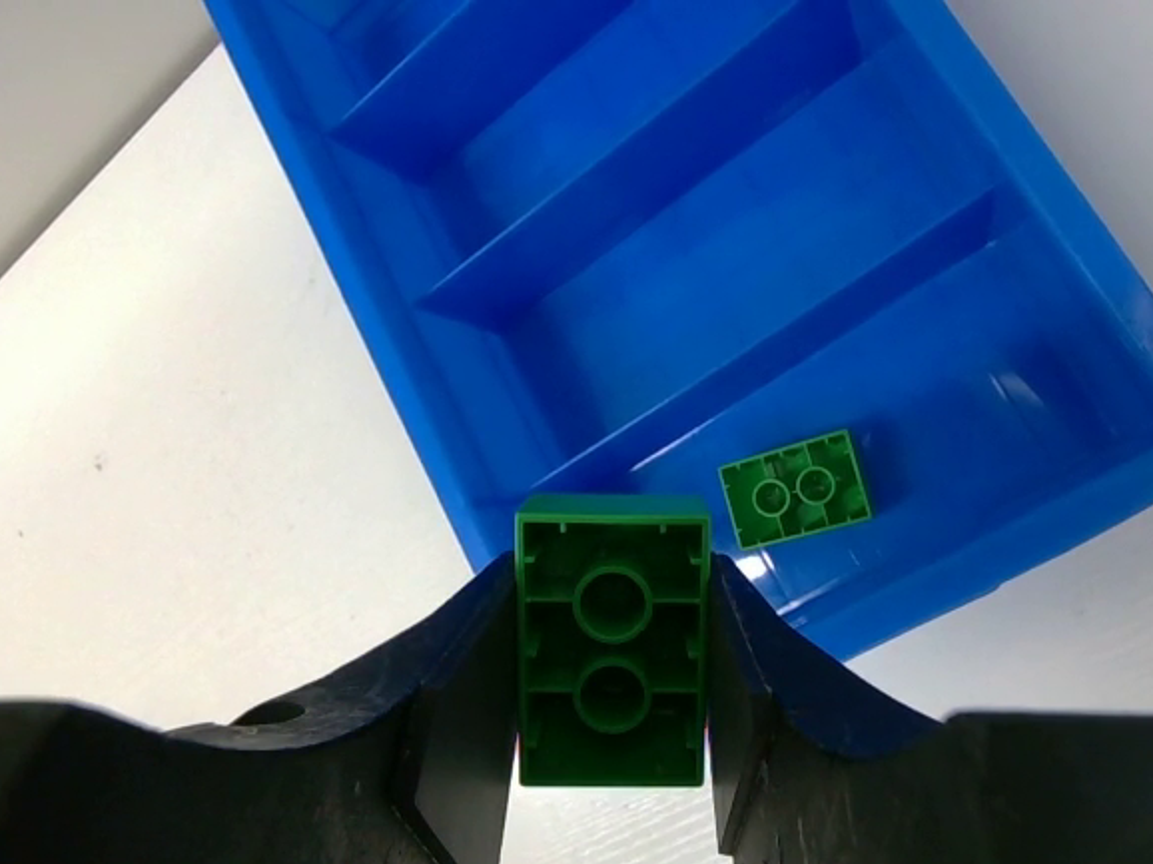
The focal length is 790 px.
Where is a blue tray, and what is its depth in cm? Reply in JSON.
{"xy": [649, 244], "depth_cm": 31.3}
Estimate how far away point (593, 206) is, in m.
0.28
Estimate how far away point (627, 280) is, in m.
0.32
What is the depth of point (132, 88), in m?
0.42
